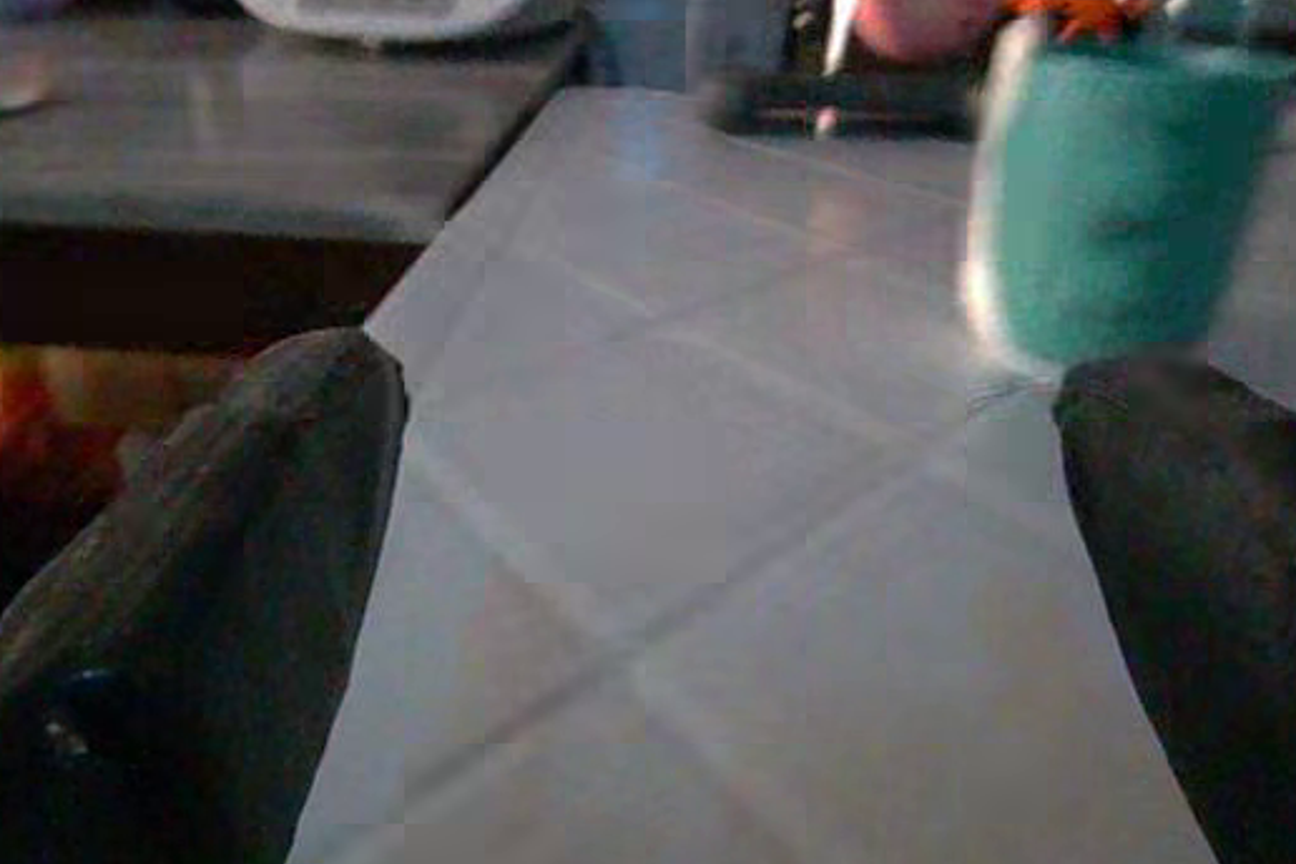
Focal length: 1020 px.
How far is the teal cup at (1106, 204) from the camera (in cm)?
28.0
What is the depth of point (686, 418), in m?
0.279
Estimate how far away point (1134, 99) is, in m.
0.264
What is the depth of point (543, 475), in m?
0.248
